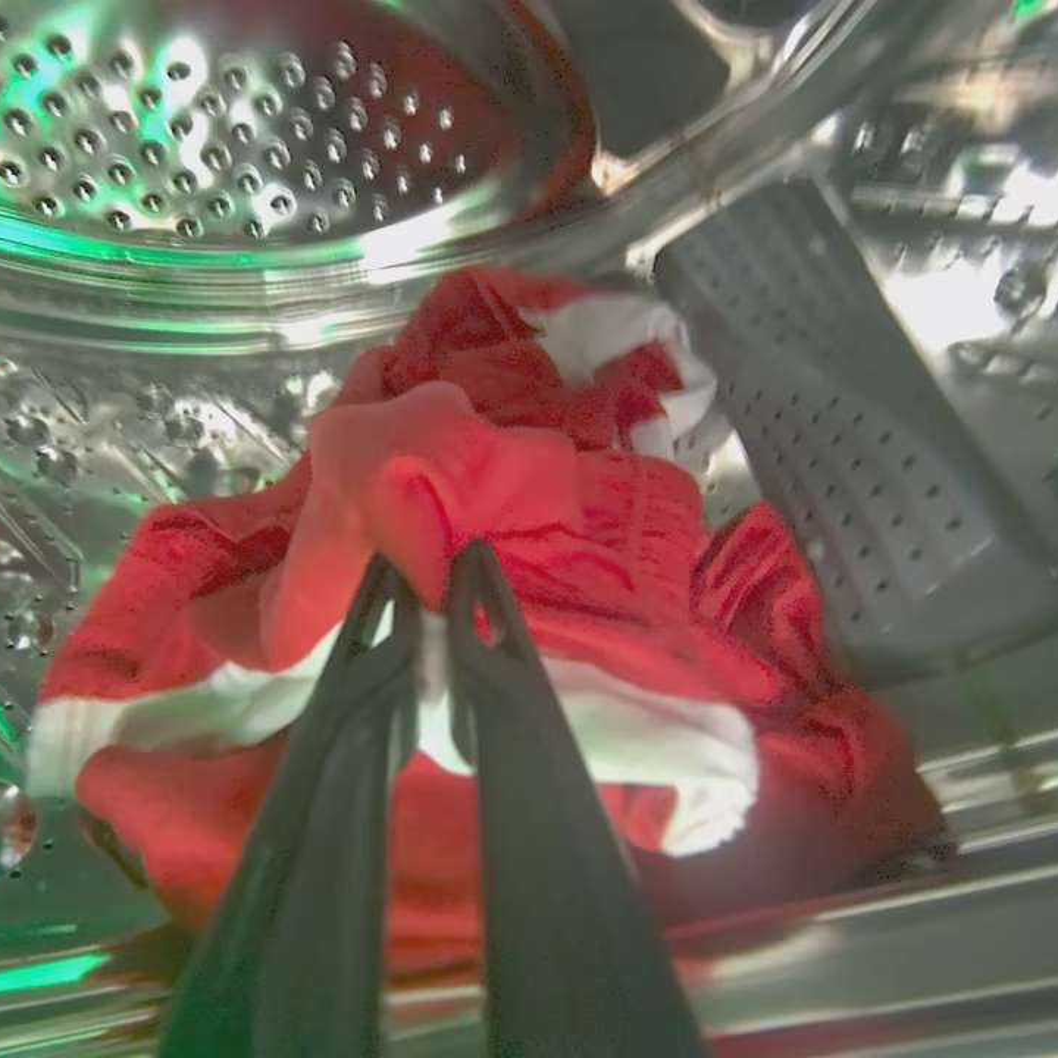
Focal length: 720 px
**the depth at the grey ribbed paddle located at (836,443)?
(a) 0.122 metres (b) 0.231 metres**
b

